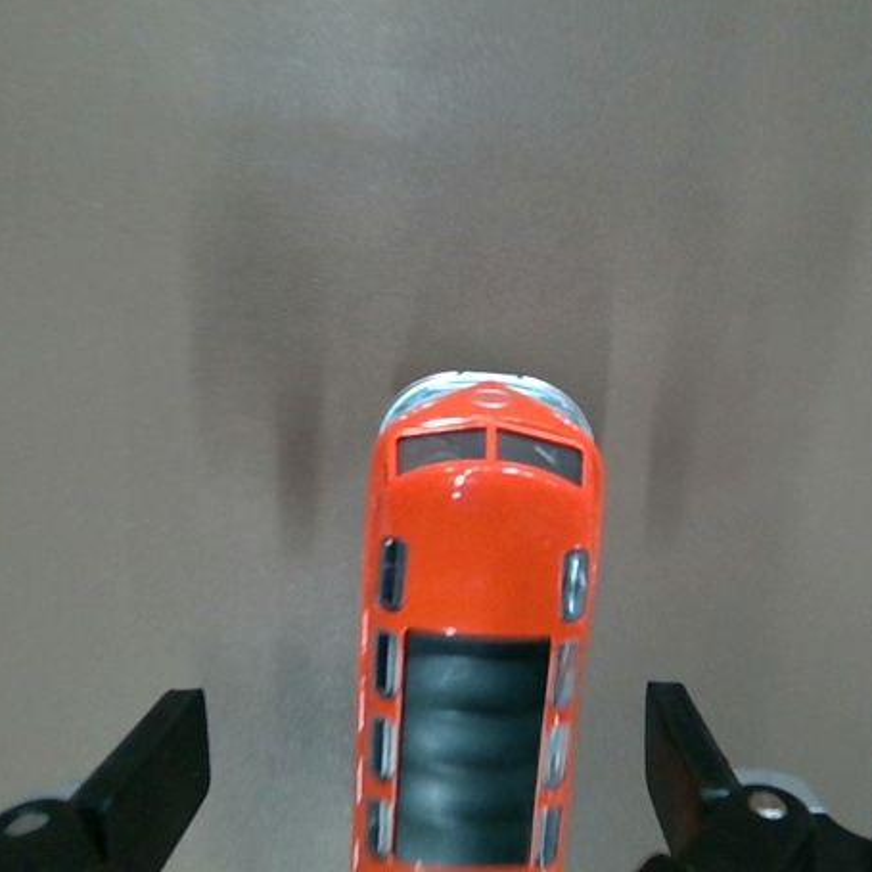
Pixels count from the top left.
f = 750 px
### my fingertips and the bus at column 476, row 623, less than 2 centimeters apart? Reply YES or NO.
NO

